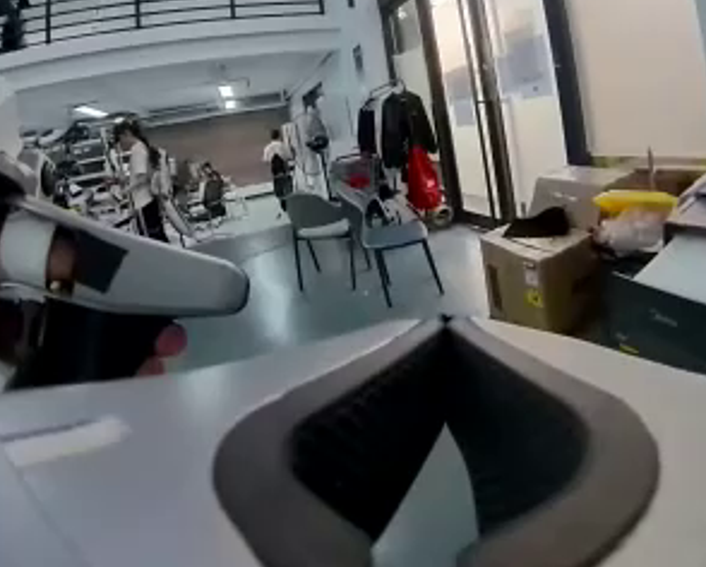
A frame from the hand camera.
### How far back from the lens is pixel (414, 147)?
9.7 feet

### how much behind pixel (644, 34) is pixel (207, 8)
7.9 feet

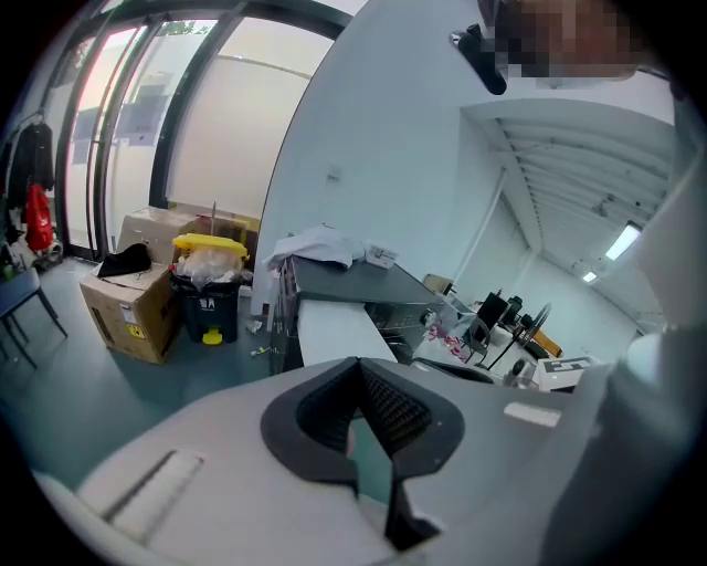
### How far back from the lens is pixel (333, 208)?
3.4 feet

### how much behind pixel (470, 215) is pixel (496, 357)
2.9 feet

